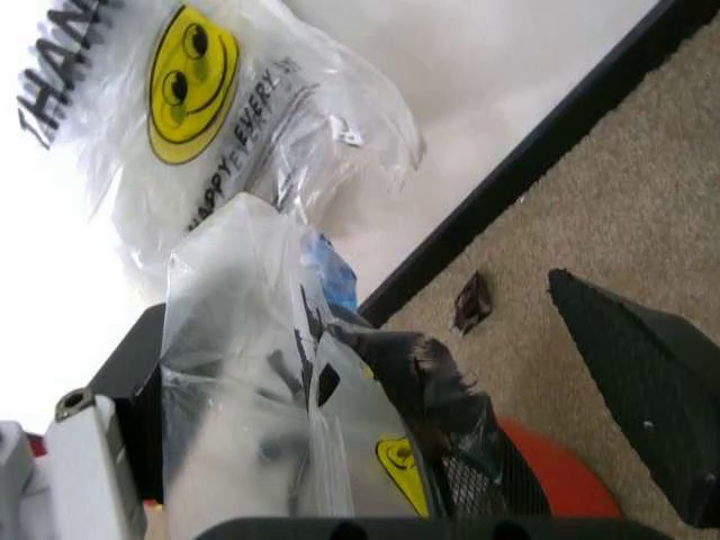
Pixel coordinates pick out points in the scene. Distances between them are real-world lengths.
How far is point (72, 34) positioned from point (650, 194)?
51.7 cm

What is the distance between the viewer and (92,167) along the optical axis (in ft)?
1.041

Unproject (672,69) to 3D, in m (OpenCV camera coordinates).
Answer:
(0.318, -0.154, 0.359)

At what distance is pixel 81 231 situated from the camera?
34.3 cm

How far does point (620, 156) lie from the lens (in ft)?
1.235

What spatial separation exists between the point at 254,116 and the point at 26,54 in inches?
6.85

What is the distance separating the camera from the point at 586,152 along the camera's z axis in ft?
1.331

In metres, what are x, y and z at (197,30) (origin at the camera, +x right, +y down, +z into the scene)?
(-0.136, -0.158, 0.312)

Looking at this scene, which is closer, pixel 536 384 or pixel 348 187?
pixel 536 384

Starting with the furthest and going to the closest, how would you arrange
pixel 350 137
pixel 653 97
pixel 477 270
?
pixel 477 270, pixel 653 97, pixel 350 137

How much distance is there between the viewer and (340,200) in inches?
17.38

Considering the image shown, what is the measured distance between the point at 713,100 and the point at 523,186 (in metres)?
0.173

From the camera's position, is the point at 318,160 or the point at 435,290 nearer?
the point at 318,160

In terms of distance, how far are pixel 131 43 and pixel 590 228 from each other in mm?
454

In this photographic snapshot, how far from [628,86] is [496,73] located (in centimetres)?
14.4

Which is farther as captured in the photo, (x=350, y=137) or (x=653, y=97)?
(x=653, y=97)

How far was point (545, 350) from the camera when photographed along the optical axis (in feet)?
1.254

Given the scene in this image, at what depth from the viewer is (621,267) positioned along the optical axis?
13.71 inches

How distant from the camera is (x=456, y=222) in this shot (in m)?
0.479

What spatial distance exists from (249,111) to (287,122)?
0.120 feet

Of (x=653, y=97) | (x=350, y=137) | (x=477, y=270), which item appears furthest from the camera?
(x=477, y=270)

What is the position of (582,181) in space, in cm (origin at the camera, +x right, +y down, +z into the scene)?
(25.3, -7.7, 40.2)

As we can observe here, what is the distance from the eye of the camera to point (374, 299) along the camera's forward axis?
0.570 m
